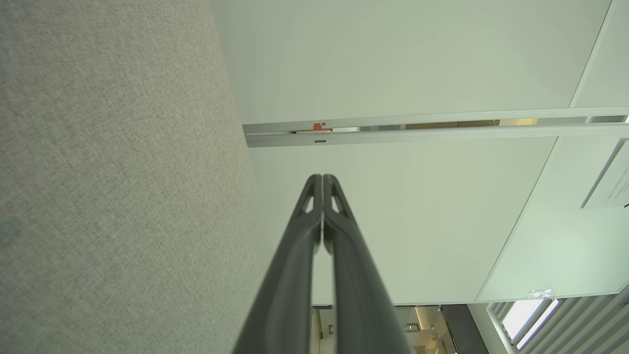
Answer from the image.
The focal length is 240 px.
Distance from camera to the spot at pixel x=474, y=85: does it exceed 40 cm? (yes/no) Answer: yes
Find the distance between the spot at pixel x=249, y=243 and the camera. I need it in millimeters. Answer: Estimated at 410 mm.
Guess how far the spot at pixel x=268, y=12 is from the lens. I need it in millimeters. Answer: I'd estimate 593 mm.
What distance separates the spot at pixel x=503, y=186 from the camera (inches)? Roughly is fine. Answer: About 32 in.
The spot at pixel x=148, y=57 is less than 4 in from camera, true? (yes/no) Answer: no
